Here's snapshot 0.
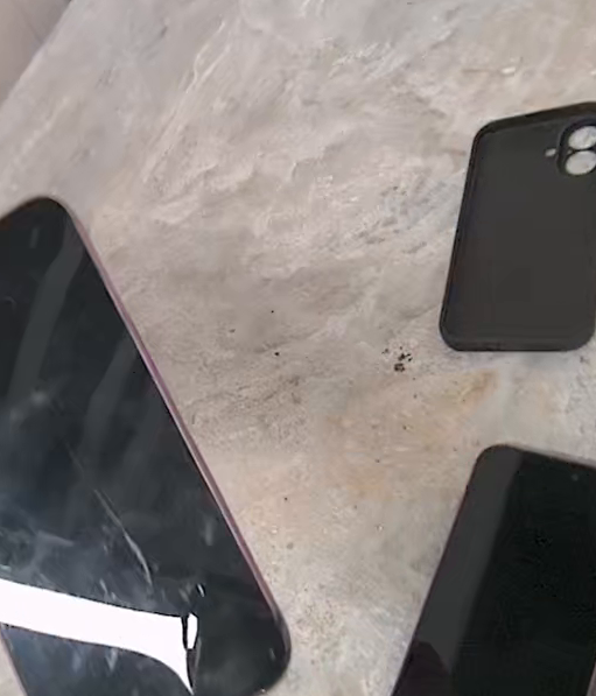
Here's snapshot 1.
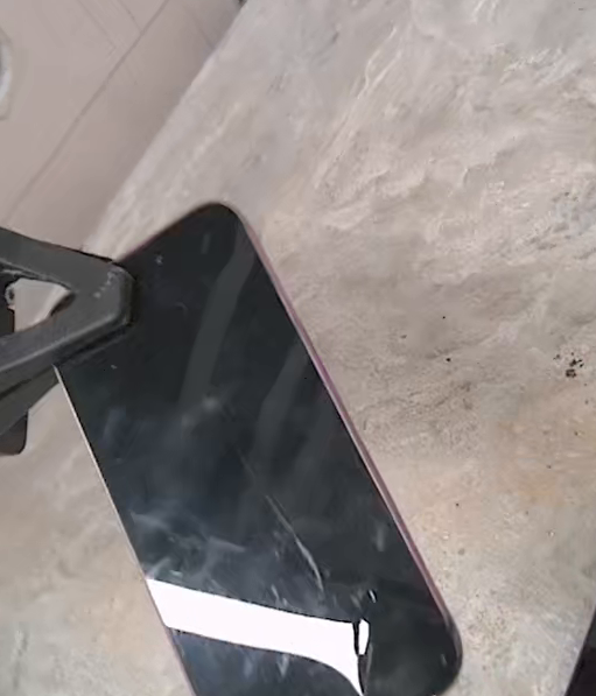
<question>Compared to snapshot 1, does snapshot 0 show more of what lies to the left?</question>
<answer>No.</answer>
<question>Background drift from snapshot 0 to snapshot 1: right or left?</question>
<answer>Right.</answer>
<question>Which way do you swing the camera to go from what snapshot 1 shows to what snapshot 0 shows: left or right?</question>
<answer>Right.</answer>
